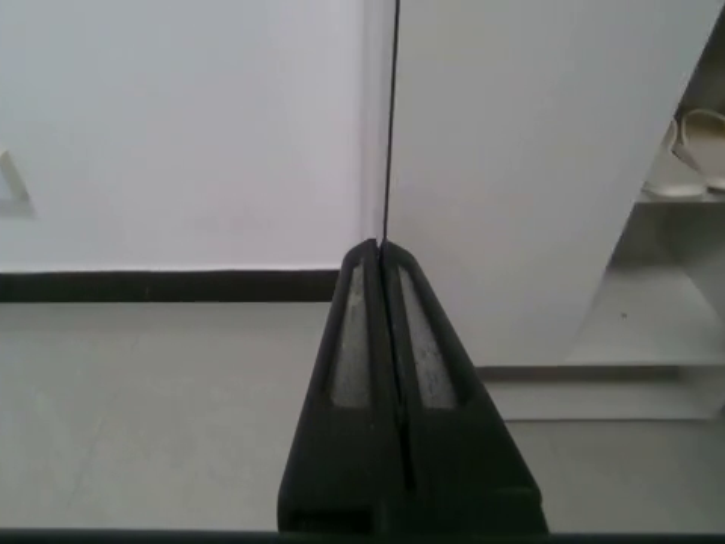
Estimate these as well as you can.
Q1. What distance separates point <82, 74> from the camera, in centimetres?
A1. 64.3cm

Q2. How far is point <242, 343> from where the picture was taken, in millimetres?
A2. 813mm

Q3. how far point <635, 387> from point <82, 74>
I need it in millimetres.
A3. 929mm

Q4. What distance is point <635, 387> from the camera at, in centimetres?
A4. 78.6cm

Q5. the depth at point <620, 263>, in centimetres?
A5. 77.6cm

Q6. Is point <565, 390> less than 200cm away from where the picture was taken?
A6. Yes

